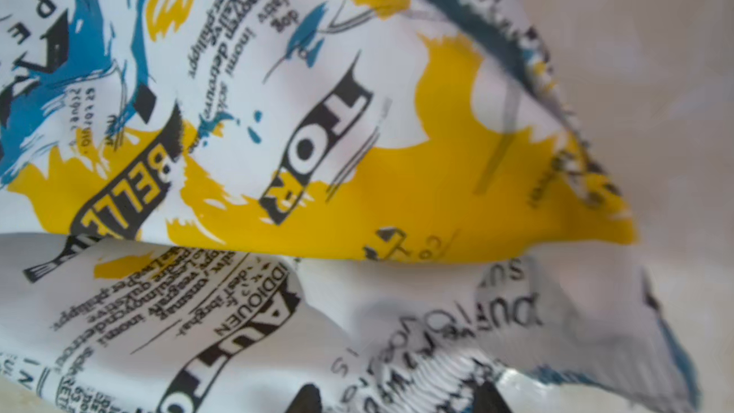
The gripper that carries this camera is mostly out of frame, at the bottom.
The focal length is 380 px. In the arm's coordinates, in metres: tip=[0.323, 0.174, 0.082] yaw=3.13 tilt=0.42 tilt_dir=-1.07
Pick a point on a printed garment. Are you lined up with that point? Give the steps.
Printed garment: pixel (206, 99)
Where the gripper would land: (422, 295)
Offset right in the picture ≈ -0.054 m
Offset up in the picture ≈ 0.071 m
Picture right, in the arm's axes = (cos(yaw), sin(yaw)) = (cos(3.13), sin(3.13)) = (-1.000, 0.012)
Picture up, in the arm's axes = (-sin(yaw), cos(yaw)) = (-0.012, -1.000)
Move = offset right × picture right + offset up × picture up = -0.054 × (-1.000, 0.012) + 0.071 × (-0.012, -1.000) = (0.053, -0.072) m
Target = tip + move = (0.323, 0.174) + (0.053, -0.072) = (0.376, 0.102) m
Distance to move = √(0.053² + (-0.072)²) = 0.089 m
Lined up (within 0.02 m)? 0.089 ≥ 0.02, so no
